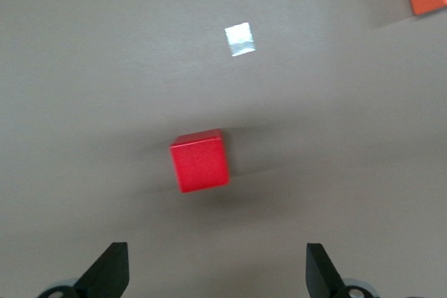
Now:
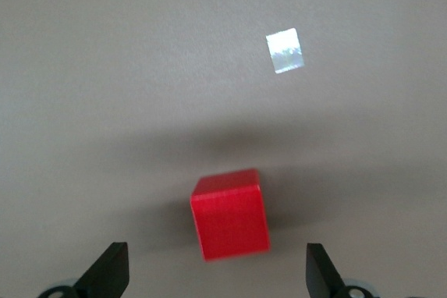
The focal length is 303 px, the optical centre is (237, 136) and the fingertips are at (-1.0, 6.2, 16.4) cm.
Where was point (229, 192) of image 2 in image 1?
[199, 142]
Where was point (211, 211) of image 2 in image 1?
[185, 155]
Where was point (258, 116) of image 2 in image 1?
[221, 89]
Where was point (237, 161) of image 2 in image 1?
[206, 124]
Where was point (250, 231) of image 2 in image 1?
[214, 169]
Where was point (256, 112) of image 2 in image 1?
[219, 86]
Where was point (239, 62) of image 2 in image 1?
[206, 48]
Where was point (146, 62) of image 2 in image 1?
[134, 48]
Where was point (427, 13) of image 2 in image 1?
[344, 12]
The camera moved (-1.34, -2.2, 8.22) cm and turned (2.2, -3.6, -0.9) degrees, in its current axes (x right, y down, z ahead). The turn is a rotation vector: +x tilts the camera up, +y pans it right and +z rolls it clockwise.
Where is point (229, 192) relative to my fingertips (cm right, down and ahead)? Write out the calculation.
In image 1: (199, 142)
Lens distortion: small
Corrected for the turn = (199, 142) rotated by (-2.2, 3.6, 0.9) degrees = (218, 153)
Parallax in y = 153 - 192 = -39 px
Pixels from centre = 153 - 136 = 17 px
Depth = (focal length × move down - pixels from centre × move ahead) / parallax = (303 × (-2.2) - 17 × 8.22) / (-39) = (-666.6 - 139.74) / (-39) = -806.34 / (-39) = 20.7 cm
Right of the camera = (x - centre x) × depth / focal length = (229 - 237) × 20.7 / 303 = -0.5 cm
Down from the camera = (y - centre y) × depth / focal length = (192 - 136) × 20.7 / 303 = 3.8 cm
From the fingertips = (right, down, depth) - fingertips = (-0.5, 3.8, 20.7) - (-1.0, 6.2, 16.4) = (0.5, -2.4, 4.3) cm
Is that point where the fingertips would close? no
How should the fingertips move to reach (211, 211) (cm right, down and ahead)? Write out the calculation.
In image 1: (185, 155)
Lens distortion: small
Corrected for the turn = (185, 155) rotated by (-2.2, 3.6, 0.9) degrees = (204, 166)
Parallax in y = 166 - 211 = -45 px
Pixels from centre = 166 - 136 = 30 px
Depth = (focal length × move down - pixels from centre × move ahead) / parallax = (303 × (-2.2) - 30 × 8.22) / (-45) = (-666.6 - 246.6) / (-45) = -913.2 / (-45) = 20.3 cm
Right of the camera = (x - centre x) × depth / focal length = (211 - 237) × 20.3 / 303 = -1.7 cm
Down from the camera = (y - centre y) × depth / focal length = (211 - 136) × 20.3 / 303 = 5.0 cm
From the fingertips = (right, down, depth) - fingertips = (-1.7, 5.0, 20.3) - (-1.0, 6.2, 16.4) = (-0.7, -1.2, 3.9) cm
Is that point where the fingertips would close? no
